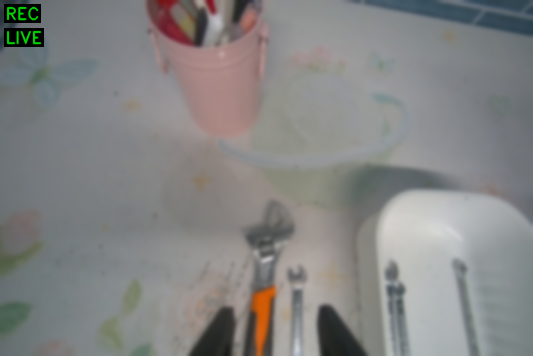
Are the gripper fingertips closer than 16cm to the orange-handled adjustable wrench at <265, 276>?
yep
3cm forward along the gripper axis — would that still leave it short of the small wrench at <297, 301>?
yep
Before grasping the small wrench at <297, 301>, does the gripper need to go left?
nope
